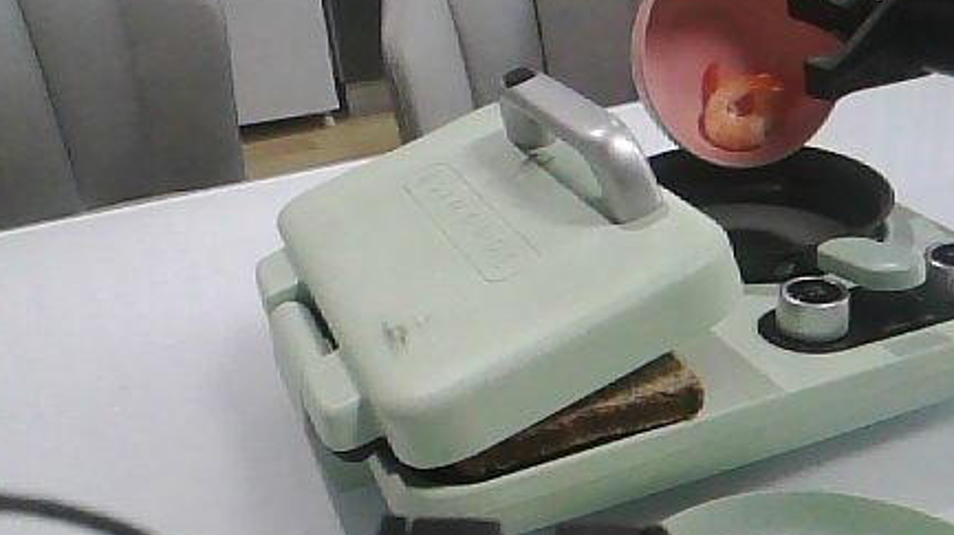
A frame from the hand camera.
Rotating the image by a full turn, which half holds the pink bowl at (x=717, y=3), left or right?
Right

If one sentence says the shrimp is not left of centre and another says the shrimp is not right of centre, which sentence is correct, the first or the second?
The first

To slide the shrimp away from the centre of the photo, which side of it should I push, left or right?
Left

